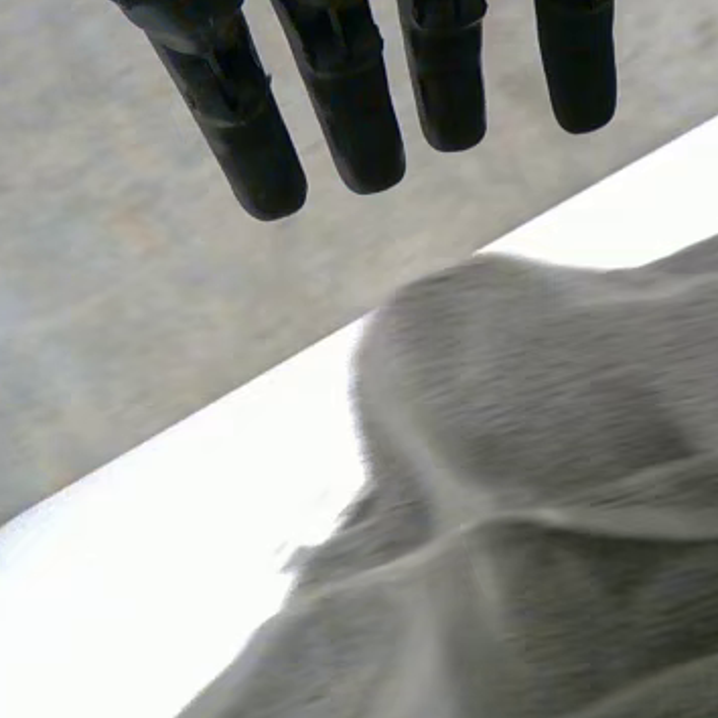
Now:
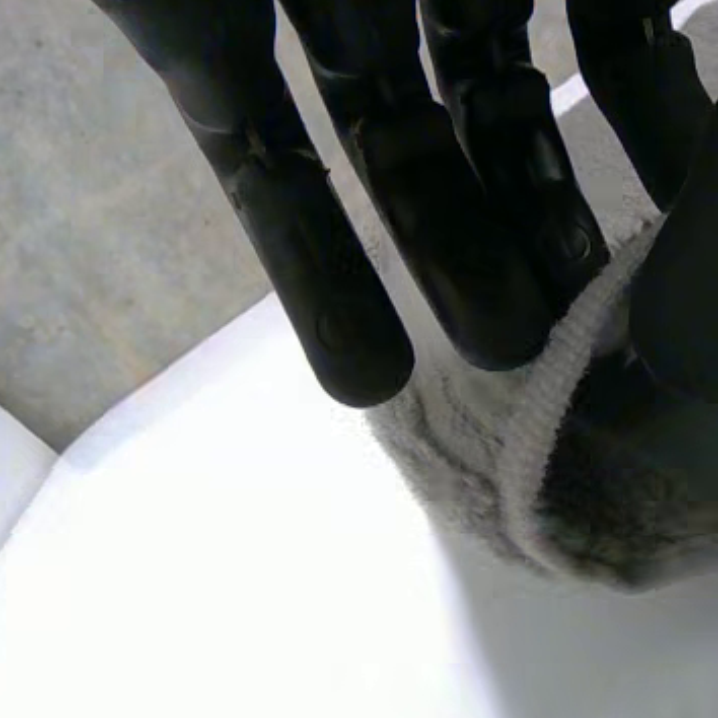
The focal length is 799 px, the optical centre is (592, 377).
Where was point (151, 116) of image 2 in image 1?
[98, 255]
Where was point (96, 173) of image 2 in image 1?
[41, 301]
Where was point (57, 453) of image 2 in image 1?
out of view
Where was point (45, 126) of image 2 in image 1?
[0, 258]
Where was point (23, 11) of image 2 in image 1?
out of view
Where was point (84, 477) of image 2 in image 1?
out of view
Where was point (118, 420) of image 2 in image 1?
[30, 526]
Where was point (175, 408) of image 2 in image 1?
[81, 525]
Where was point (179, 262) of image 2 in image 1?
[109, 383]
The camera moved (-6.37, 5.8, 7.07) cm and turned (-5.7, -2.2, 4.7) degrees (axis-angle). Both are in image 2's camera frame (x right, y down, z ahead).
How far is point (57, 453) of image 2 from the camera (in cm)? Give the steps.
Match in image 1: out of view, so can't triangulate
Depth ≈ 61.5 cm
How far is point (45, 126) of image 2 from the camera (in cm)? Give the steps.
Match in image 1: (0, 258)
Lens distortion: too large to triangulate
Depth ≈ 54.5 cm
